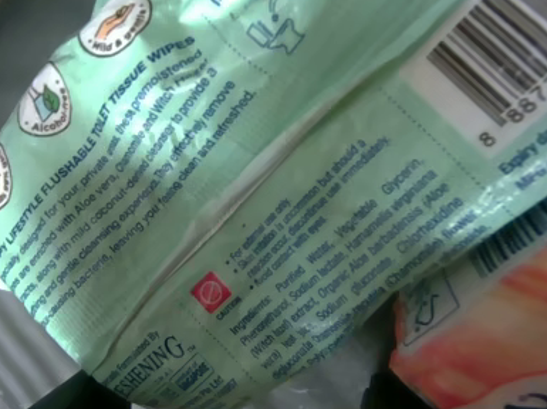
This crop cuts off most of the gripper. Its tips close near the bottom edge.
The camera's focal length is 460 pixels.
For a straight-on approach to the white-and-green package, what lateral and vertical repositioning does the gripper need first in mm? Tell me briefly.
Shift 15 millimeters to the right and 53 millimeters up.
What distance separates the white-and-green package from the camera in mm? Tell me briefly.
It's about 60 millimeters away.
